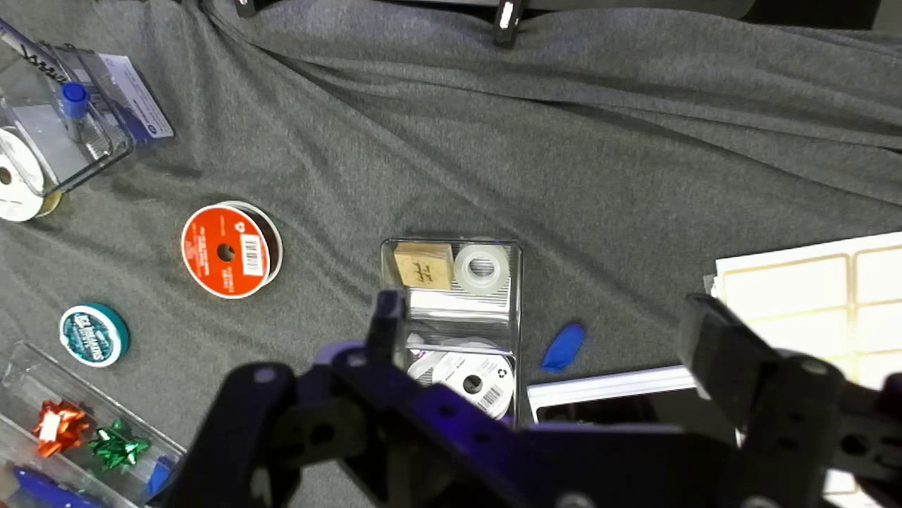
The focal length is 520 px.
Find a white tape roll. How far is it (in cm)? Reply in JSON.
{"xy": [480, 284], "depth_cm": 51.1}
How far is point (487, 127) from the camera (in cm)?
48.0
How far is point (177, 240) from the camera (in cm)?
57.1
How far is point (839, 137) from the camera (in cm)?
42.8
